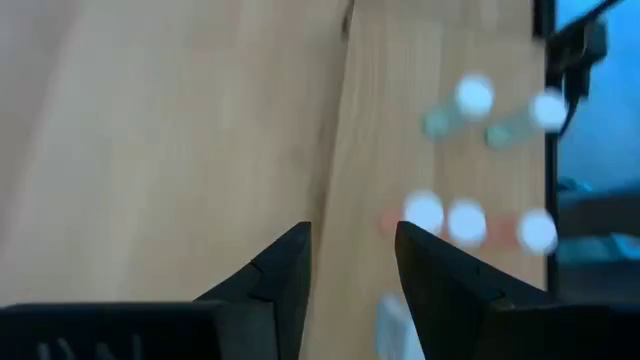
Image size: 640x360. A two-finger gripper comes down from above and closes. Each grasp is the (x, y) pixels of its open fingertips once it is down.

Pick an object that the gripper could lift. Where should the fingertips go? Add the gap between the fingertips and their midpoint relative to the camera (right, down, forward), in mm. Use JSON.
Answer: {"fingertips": [[506, 99], [535, 153]], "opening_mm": 50, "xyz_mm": [162, -46, 263]}

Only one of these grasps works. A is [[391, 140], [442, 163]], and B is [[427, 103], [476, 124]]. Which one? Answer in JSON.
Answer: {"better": "B", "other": "misses"}

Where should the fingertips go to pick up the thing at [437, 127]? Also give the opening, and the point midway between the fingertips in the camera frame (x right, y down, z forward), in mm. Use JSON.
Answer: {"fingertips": [[434, 88], [471, 139]], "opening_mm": 50, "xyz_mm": [103, -55, 256]}

